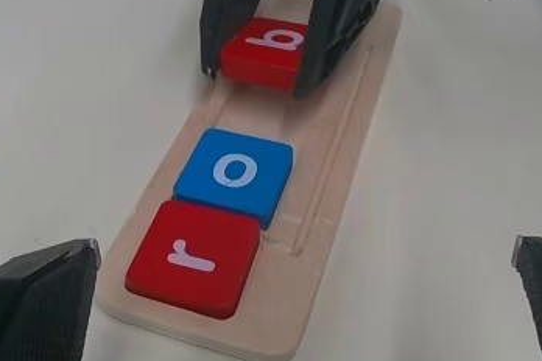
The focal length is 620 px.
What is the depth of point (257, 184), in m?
0.187
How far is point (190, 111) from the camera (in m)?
0.223
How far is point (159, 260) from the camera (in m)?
0.171
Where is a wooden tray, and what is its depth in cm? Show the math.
Location: (340, 147)
Opposite edges: (176, 137), (348, 192)
Size in pixels = √((348 − 176)² + (192 − 137)²) = 181 px
True size ≈ 6.1 cm
Distance = focal length × true size ÷ size in pixels = 620 × 6.1 ÷ 181 = 20.9 cm
